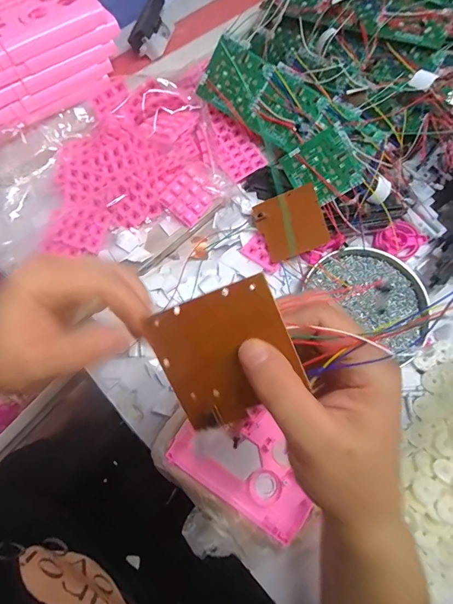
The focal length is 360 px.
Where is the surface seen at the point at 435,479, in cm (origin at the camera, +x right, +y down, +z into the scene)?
(20.3, 17.2, 35.0)

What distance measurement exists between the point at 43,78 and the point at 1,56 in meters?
0.04

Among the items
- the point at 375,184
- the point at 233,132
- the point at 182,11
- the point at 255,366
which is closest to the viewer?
the point at 255,366

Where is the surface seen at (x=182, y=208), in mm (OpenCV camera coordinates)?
(-51, -108, 416)

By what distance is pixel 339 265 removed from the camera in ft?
1.34

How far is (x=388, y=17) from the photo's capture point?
392mm

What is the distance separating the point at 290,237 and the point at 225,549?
31.6 centimetres

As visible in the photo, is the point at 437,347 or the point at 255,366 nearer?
the point at 255,366

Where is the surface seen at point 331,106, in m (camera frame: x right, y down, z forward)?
(0.117, -0.217, 0.402)

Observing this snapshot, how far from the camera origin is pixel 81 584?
0.793ft

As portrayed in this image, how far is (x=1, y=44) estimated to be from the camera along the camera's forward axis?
39.0 centimetres

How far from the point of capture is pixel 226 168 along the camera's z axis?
44.0cm

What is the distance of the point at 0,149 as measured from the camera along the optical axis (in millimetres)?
433

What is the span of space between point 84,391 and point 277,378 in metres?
0.71

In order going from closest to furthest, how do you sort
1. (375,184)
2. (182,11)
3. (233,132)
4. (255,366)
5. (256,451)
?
(255,366) < (256,451) < (375,184) < (233,132) < (182,11)

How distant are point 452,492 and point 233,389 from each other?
0.29 meters

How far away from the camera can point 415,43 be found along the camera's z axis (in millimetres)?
382

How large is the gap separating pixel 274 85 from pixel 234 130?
0.07m

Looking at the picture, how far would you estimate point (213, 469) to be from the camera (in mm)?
342

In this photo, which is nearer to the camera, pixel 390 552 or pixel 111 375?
pixel 390 552

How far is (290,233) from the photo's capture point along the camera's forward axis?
41.1cm

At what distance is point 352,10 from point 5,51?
1.245ft

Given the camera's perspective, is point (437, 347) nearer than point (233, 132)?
Yes
